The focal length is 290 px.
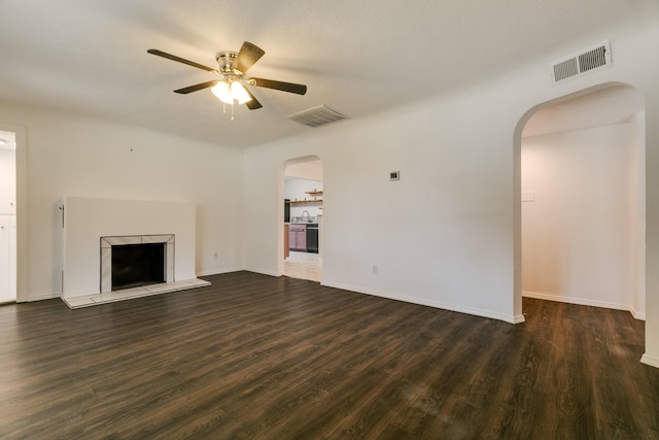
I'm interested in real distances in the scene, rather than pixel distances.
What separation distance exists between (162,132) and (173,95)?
5.91 feet

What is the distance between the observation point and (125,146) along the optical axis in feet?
14.9

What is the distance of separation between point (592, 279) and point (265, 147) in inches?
216

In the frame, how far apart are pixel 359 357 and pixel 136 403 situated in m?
1.50

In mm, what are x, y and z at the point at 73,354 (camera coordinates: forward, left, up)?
(2281, 2047, -1079)

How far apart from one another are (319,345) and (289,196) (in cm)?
872

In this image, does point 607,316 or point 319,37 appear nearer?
point 319,37

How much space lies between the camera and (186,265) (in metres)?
4.93

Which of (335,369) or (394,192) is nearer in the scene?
(335,369)

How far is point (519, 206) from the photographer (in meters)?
3.06

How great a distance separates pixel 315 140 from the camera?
4.83 metres

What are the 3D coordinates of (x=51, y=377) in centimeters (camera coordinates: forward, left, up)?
(194, 189, -107)

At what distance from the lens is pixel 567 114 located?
3367mm

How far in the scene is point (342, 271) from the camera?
450 centimetres

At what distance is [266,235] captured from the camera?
569cm

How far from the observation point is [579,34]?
7.31 ft

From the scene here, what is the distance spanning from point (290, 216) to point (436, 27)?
8.93m

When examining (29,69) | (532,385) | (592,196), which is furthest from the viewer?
(592,196)

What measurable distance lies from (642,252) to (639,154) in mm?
1056

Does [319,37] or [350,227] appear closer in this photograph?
[319,37]

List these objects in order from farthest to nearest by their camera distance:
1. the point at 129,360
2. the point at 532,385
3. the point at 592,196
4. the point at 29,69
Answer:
the point at 592,196 > the point at 29,69 > the point at 129,360 > the point at 532,385

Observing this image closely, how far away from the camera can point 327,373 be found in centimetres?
202

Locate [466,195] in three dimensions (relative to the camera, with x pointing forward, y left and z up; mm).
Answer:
(3316, -1599, 287)
